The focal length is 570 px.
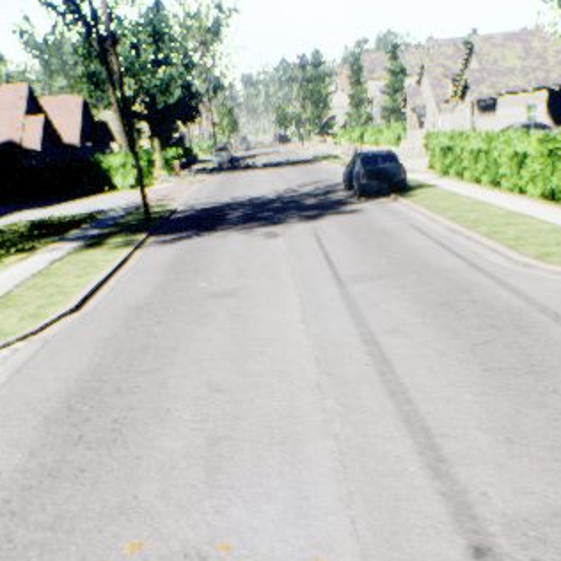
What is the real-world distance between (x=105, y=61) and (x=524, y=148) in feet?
100.0

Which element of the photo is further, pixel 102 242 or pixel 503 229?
pixel 102 242

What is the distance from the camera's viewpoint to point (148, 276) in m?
14.0

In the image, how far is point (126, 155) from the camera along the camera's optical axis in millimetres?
41476

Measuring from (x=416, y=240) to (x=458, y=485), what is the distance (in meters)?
10.6

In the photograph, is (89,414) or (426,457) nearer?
(426,457)

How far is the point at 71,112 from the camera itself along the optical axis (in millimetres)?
61570

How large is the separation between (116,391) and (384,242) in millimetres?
9142

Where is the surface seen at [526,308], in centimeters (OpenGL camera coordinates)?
(375, -46, -859)

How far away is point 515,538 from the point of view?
377cm

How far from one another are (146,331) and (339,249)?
6289 mm

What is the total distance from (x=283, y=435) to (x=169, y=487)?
128 centimetres

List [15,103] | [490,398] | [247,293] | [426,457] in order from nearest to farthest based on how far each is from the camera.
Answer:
[426,457], [490,398], [247,293], [15,103]

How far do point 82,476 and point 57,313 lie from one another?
20.8ft

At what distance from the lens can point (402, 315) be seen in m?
8.93

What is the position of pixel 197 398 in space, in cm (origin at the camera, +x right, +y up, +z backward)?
(-99, -146, -676)

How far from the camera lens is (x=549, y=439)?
196 inches

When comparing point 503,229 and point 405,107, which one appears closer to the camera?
point 503,229

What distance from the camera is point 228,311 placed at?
33.6ft

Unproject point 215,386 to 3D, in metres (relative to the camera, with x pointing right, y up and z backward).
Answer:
(-0.81, -1.36, -7.06)

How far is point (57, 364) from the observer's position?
849 centimetres

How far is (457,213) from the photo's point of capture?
16952 mm

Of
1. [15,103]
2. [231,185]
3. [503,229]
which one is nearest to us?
[503,229]
